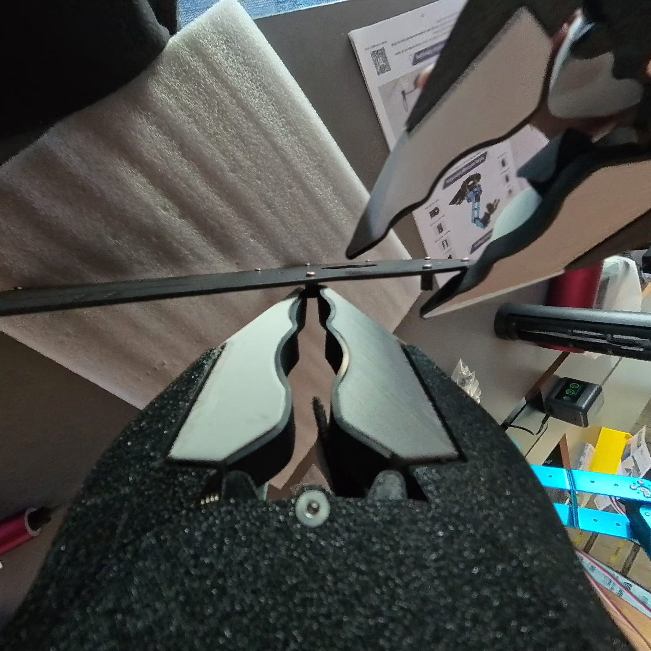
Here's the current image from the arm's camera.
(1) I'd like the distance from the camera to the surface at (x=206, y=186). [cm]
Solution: 22.1 cm
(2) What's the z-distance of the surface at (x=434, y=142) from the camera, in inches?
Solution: 4.2 in
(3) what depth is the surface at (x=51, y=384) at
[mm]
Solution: 193 mm
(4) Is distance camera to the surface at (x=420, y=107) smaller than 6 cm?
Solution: no
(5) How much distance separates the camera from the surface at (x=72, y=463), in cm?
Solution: 20.5 cm
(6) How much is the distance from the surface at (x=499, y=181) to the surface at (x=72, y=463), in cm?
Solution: 54.5 cm
